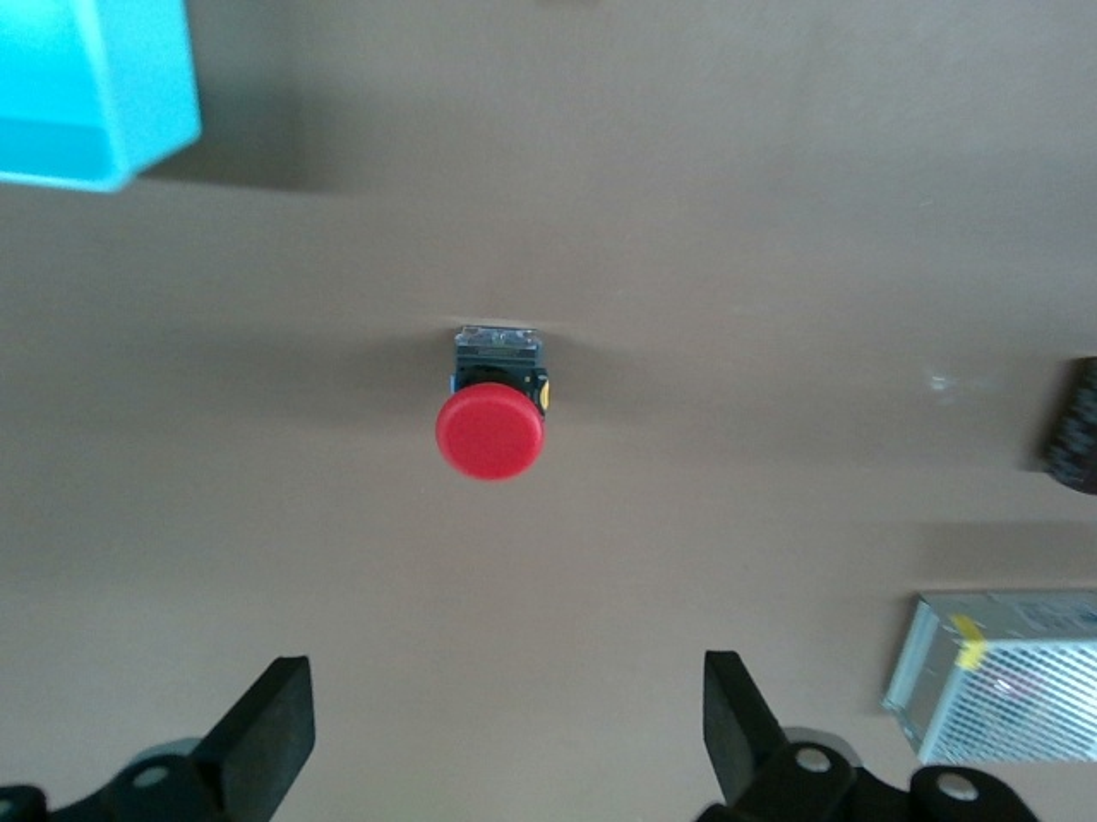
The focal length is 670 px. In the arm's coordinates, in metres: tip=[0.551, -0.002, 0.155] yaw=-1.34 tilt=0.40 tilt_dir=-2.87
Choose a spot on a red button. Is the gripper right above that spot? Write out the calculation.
Red button: at (489, 428)
Spot straight below the gripper: (520, 462)
Error right in the image: about -0.011 m
Error up in the image: about 0.015 m
Image right, in the arm's axes = (cos(yaw), sin(yaw)) = (cos(-1.34), sin(-1.34)) = (0.229, -0.973)
Image up, in the arm's axes = (-sin(yaw), cos(yaw)) = (0.973, 0.229)
Move = error right * image right + error up * image up = -0.011 * (0.229, -0.973) + 0.015 * (0.973, 0.229) = (0.012, 0.014) m
Target = tip + move = (0.551, -0.002) + (0.012, 0.014) = (0.563, 0.012) m
Length of the move = sqrt(0.012^2 + 0.014^2) = 0.018 m
Lined up (within 0.02 m)? 0.018 < 0.02, so yes
